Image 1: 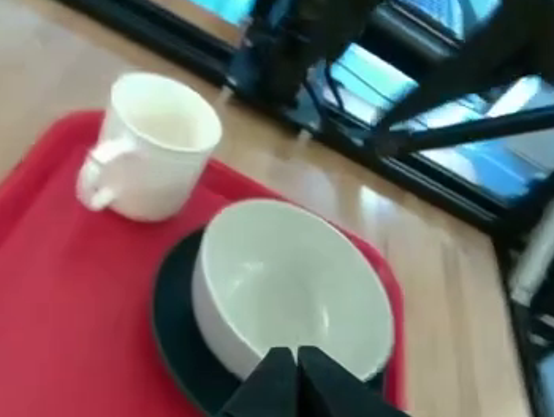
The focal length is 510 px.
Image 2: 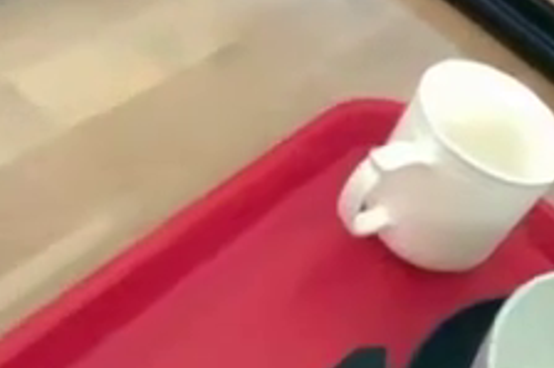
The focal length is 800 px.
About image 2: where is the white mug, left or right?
Right

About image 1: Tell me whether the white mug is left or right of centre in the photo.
Left

